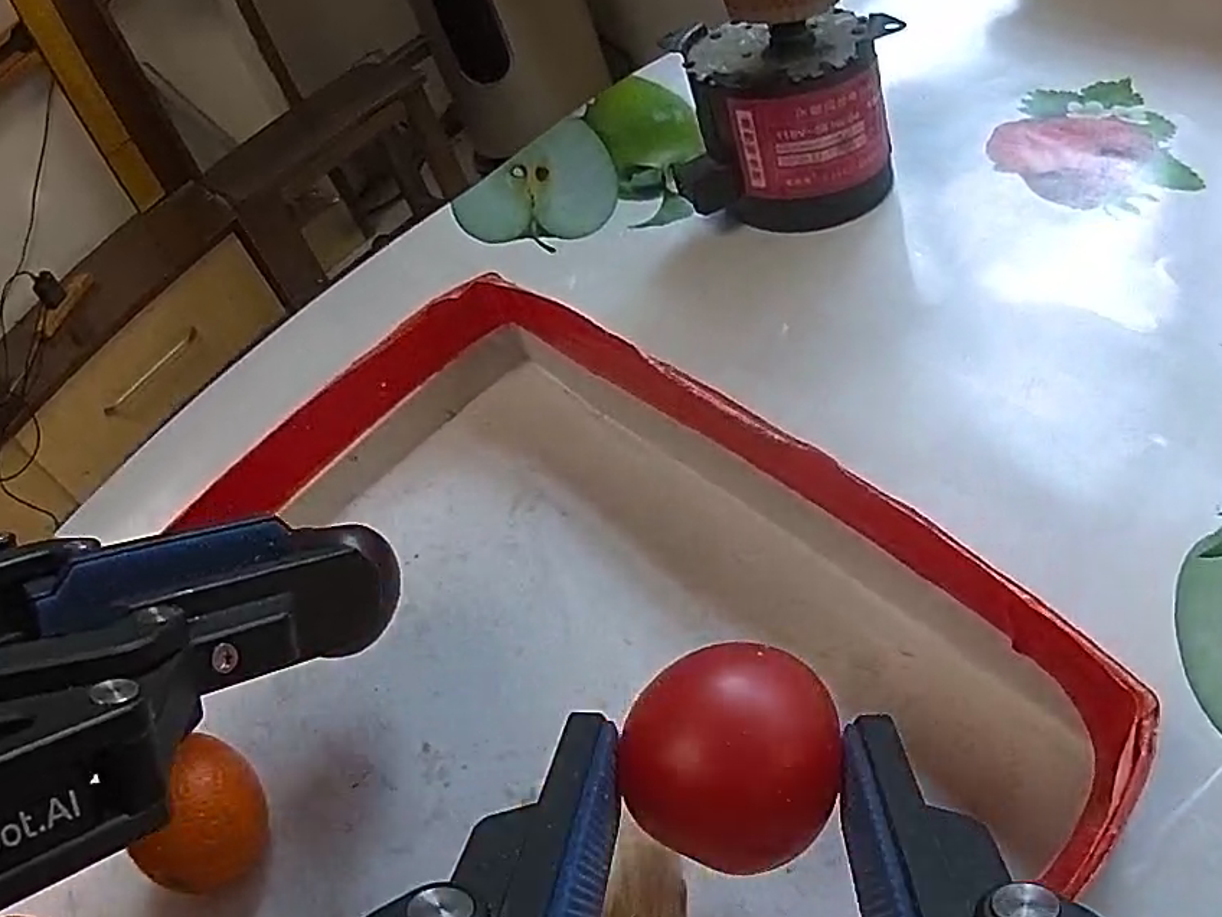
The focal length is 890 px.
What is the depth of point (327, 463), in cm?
22.7
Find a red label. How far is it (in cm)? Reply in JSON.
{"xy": [800, 146], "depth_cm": 24.4}
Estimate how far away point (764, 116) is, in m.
0.237
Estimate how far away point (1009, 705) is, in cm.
15.8
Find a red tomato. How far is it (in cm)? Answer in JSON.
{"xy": [728, 744], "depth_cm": 11.4}
